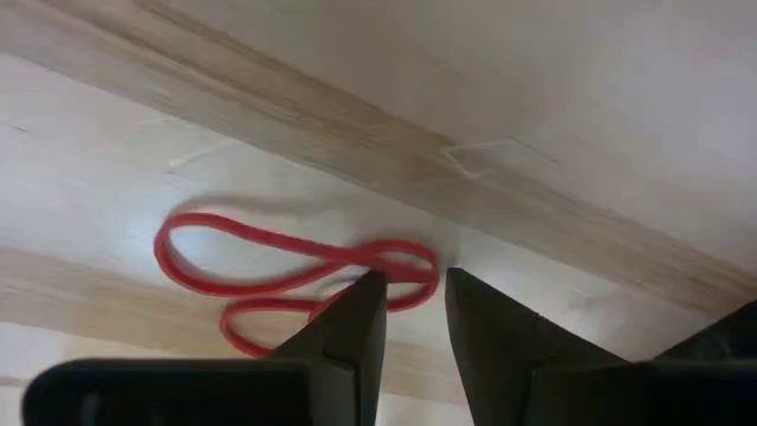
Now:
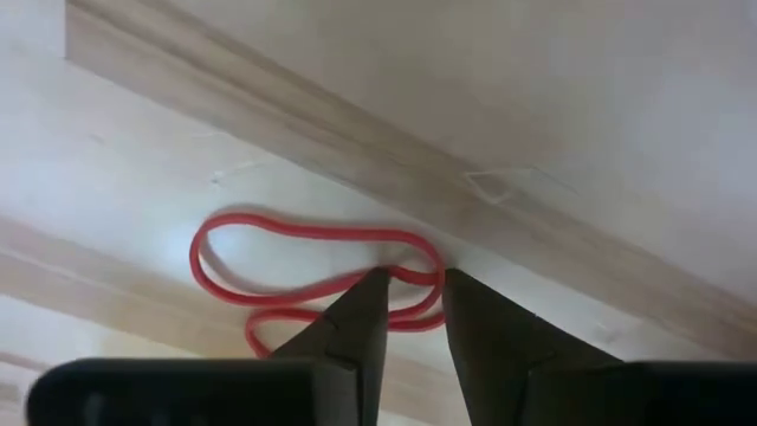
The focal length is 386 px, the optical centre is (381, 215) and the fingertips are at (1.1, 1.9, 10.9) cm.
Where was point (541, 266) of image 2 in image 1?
[523, 239]
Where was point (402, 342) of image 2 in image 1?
[393, 325]
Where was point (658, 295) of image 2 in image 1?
[636, 259]
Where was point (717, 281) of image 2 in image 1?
[693, 240]
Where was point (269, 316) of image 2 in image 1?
[246, 308]
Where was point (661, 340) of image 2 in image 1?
[637, 302]
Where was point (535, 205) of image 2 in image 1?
[518, 179]
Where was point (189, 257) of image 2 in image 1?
[154, 254]
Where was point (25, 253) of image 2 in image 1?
out of view
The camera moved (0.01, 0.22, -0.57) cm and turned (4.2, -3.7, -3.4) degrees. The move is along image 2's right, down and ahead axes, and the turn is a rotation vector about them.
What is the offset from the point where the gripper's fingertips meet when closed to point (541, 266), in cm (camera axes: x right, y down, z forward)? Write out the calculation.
Same point in image 1: (523, 239)
Lens distortion: small
Without the rotation = (523, 239) rotated by (-4.2, 3.7, 3.4) degrees = (551, 278)
Disparity in y = 278 - 266 = 12 px
Pixels from centre = 278 - 215 = 63 px
Depth = (focal length · move down - pixels from centre · move ahead) / disparity = (386 · 0.22 - 63 · (-0.57)) / 12 = (84.92 - (-35.91)) / 12 = 120.83 / 12 = 10.1 cm
Right of the camera = (x - centre x) · depth / focal length = (541 - 381) · 10.1 / 386 = 4.2 cm
Down from the camera = (y - centre y) · depth / focal length = (266 - 215) · 10.1 / 386 = 1.3 cm
From the fingertips = (right, down, depth) - fingertips = (4.2, 1.3, 10.1) - (1.1, 1.9, 10.9) = (3.1, -0.6, -0.8) cm
If I closed now, would that point be between the fingertips? maybe
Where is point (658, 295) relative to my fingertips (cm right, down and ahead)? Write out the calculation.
Same point in image 1: (636, 259)
Lens distortion: small
Without the rotation = (636, 259) rotated by (-4.2, 3.7, 3.4) degrees = (673, 308)
Disparity in x = 673 - 658 = 15 px
Pixels from centre = 673 - 381 = 292 px
Depth = (focal length · move right - pixels from centre · move ahead) / disparity = (386 · 0.01 - 292 · (-0.57)) / 15 = (3.86 - (-166.44)) / 15 = 170.3 / 15 = 11.4 cm
Right of the camera = (x - centre x) · depth / focal length = (658 - 381) · 11.4 / 386 = 8.2 cm
Down from the camera = (y - centre y) · depth / focal length = (295 - 215) · 11.4 / 386 = 2.4 cm
From the fingertips = (right, down, depth) - fingertips = (8.2, 2.4, 11.4) - (1.1, 1.9, 10.9) = (7.1, 0.5, 0.5) cm
If I closed now, would that point be between the fingertips? no
